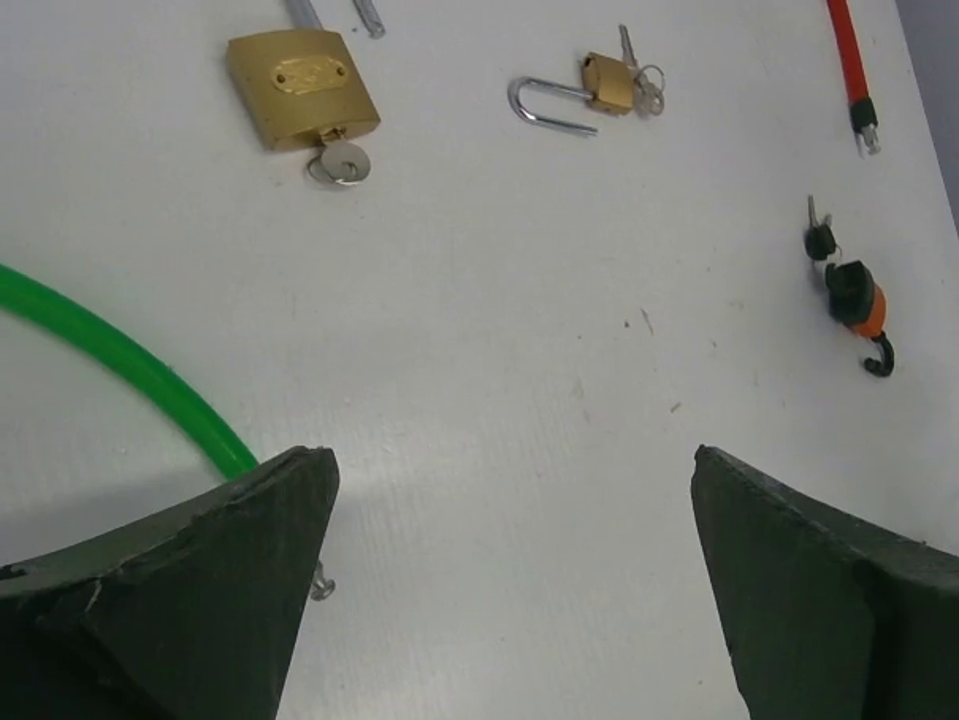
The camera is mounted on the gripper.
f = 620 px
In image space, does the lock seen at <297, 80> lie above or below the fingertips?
The lock seen at <297, 80> appears above the fingertips in the image.

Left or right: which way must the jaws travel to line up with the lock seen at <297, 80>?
Should be left.

